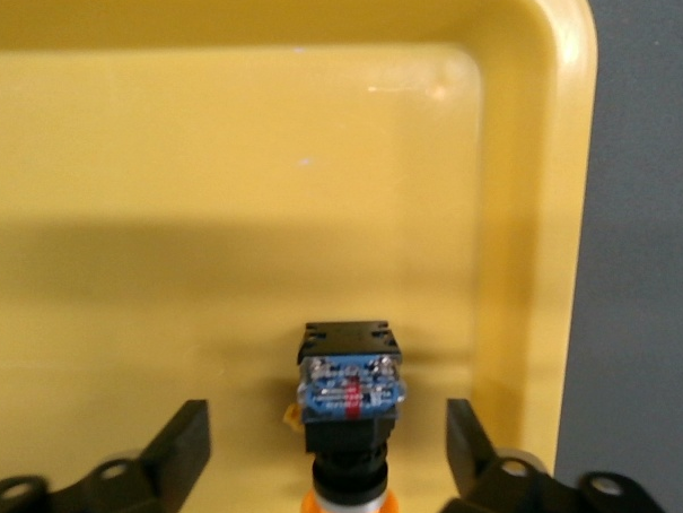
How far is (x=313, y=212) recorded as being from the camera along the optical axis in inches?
6.28

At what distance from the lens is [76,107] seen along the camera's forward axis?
5.73 inches

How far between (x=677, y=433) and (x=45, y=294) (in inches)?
10.86

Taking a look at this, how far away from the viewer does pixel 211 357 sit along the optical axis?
0.17 m

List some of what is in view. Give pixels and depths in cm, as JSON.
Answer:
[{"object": "tray floor", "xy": [210, 161], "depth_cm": 15.3}, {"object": "orange-yellow button", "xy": [347, 403], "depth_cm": 14.4}]

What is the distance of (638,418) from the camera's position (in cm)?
19.4

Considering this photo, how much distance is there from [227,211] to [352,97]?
5.9 centimetres

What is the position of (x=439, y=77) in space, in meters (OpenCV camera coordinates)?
(0.034, -0.062, 0.150)

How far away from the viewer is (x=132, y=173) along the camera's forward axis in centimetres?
15.2

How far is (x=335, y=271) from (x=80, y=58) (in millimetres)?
110

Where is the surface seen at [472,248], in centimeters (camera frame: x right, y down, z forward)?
(5.0, -0.3, 16.6)

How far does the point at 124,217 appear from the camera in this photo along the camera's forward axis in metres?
0.16

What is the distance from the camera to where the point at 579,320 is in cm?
18.0

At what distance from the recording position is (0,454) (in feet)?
0.58

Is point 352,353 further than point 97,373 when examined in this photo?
No

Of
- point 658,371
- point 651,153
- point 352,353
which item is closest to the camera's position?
point 352,353

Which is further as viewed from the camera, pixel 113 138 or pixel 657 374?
pixel 657 374

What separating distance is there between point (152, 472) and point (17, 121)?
121mm
